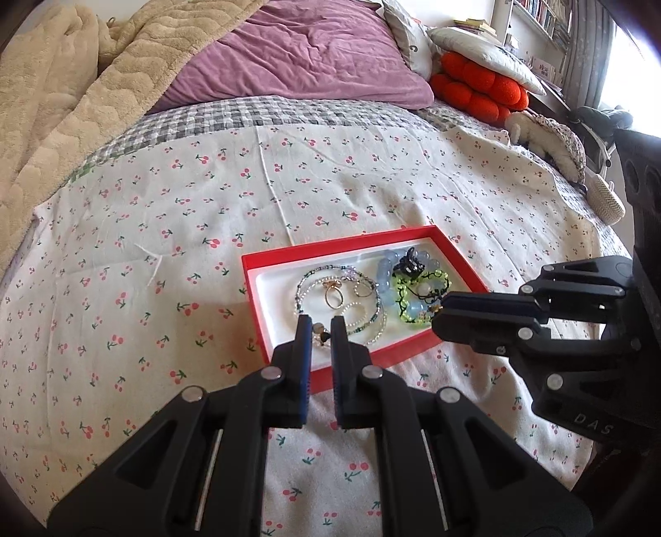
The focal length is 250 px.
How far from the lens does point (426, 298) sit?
0.183 m

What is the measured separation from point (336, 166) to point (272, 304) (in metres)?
0.255

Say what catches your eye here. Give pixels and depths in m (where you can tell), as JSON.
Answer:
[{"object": "small earring", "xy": [320, 333]}, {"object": "red box", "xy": [413, 351]}, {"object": "bed", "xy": [207, 207], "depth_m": 0.263}]

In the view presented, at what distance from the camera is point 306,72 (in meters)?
0.486

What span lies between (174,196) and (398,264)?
0.260 meters

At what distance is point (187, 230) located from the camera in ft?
0.772

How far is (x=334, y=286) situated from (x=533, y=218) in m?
0.419

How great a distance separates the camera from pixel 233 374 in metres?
0.158

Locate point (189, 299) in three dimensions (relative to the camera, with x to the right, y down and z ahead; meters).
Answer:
(-0.105, 0.031, 0.184)

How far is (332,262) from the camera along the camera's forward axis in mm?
195

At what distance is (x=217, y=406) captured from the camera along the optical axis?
63mm

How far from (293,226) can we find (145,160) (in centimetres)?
23.3

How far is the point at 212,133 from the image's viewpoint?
0.996 ft

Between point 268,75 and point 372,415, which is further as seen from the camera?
point 268,75

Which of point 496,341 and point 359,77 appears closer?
point 496,341

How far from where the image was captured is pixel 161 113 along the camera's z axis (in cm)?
37.9

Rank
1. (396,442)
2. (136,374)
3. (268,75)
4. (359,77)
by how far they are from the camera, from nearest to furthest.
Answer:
(396,442)
(136,374)
(268,75)
(359,77)

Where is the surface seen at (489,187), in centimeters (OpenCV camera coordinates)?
(31.8, -13.6, 38.4)
